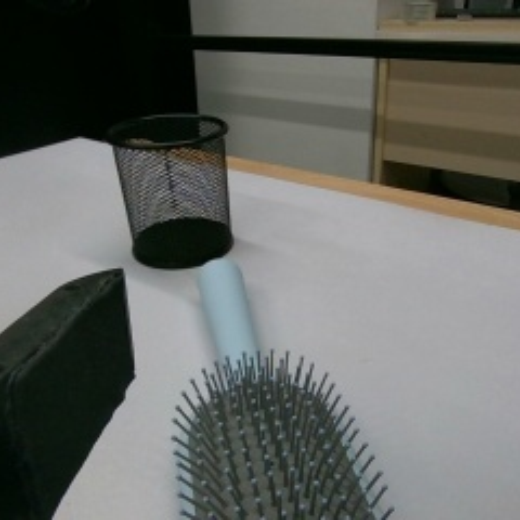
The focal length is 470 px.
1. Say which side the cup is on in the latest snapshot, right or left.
Left
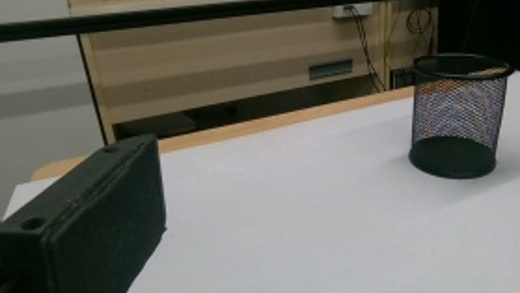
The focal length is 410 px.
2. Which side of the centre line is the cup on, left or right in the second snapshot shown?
Right
